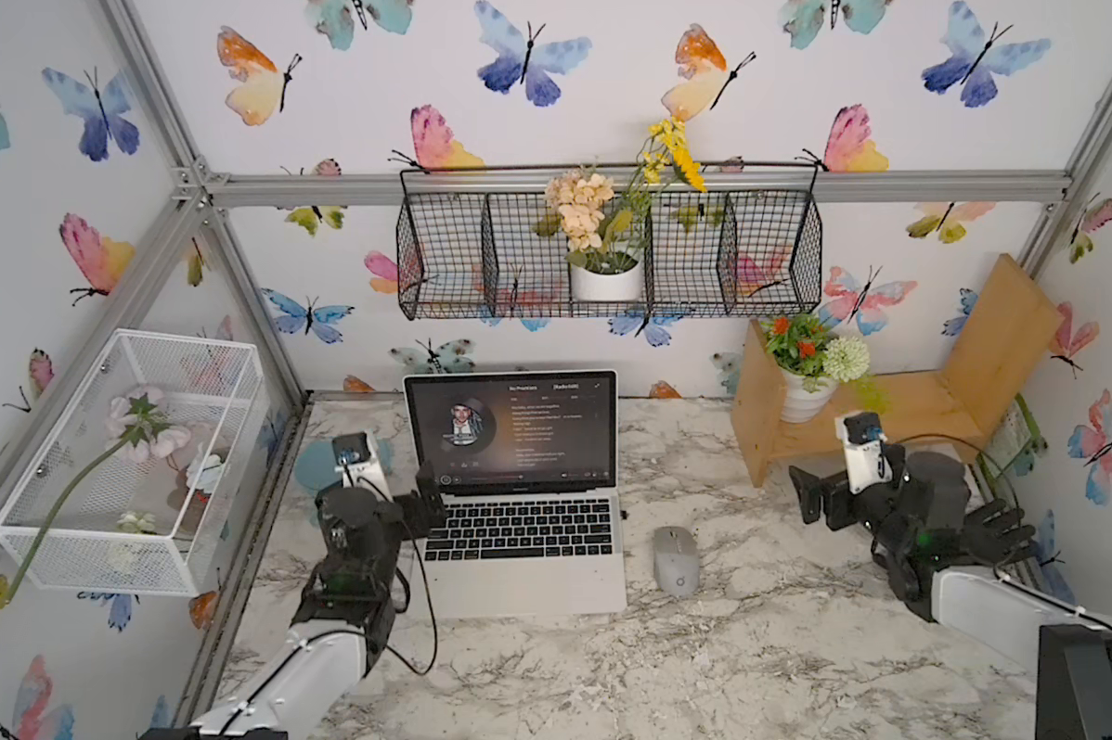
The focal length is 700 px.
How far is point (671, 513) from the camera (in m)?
1.086
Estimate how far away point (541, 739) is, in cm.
86.3
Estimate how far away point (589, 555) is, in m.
1.019
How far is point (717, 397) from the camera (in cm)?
123.4
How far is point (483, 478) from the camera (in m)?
1.068
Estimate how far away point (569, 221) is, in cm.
83.8
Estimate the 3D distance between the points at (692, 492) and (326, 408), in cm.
65.1
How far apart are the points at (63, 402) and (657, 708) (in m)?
0.729
